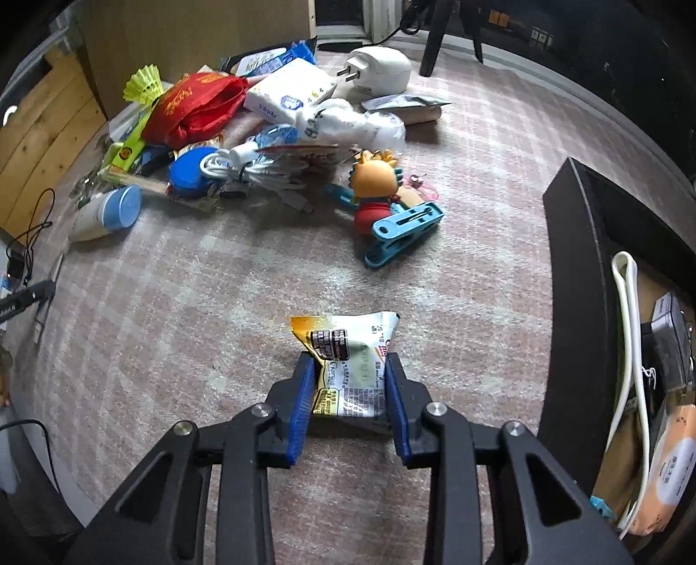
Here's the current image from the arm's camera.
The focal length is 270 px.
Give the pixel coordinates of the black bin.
(578, 278)
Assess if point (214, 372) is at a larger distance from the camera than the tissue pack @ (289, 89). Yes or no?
no
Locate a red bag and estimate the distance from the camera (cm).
(195, 106), 16.7 cm
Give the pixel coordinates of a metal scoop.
I can't tell, because I don't see any metal scoop.
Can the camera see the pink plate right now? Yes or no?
no
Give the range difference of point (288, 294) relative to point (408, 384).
Looks like 5.4 cm.
